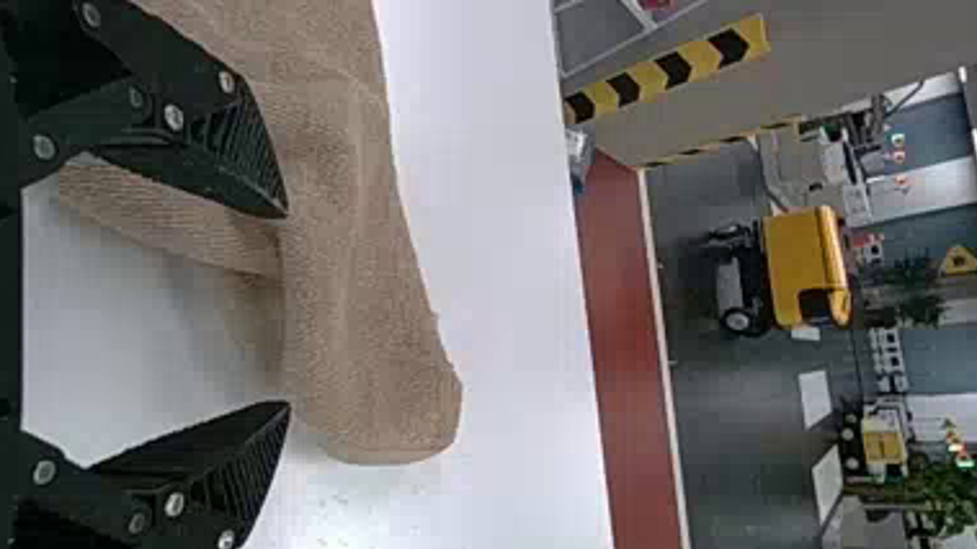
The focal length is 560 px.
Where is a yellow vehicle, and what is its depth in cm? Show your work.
Location: (784, 284)
Opposite edges: (773, 218), (787, 325)
Size in the image = √((787 - 773)² + (325 - 218)²) = 108 px
Physical size ≈ 70.6 cm
Depth = focal length · physical size / size in the image = 560 · 70.6 / 108 = 366.1 cm
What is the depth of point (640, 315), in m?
2.717
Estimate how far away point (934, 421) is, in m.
11.549
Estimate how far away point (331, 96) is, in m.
0.267
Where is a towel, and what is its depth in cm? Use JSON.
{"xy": [331, 313], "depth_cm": 25.6}
